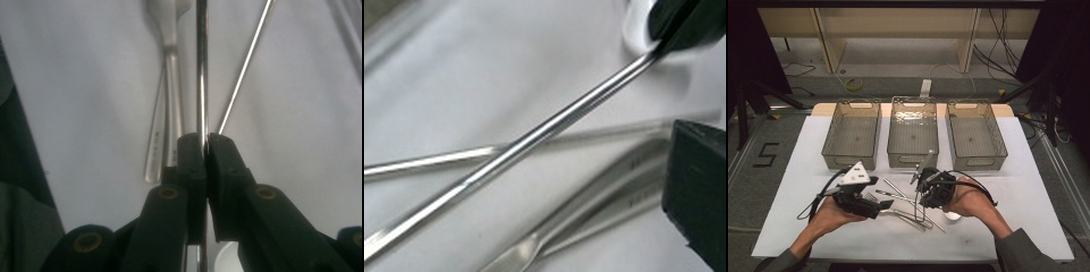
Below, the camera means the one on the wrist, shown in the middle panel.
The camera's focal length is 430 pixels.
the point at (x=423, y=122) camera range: 22.3 centimetres
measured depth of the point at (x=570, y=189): 22.1 centimetres
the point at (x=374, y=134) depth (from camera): 21.3 centimetres
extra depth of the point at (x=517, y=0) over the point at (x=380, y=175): 9.4 centimetres
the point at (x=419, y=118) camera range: 22.4 centimetres
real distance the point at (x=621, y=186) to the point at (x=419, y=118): 11.0 centimetres
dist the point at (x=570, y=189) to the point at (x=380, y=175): 9.5 centimetres
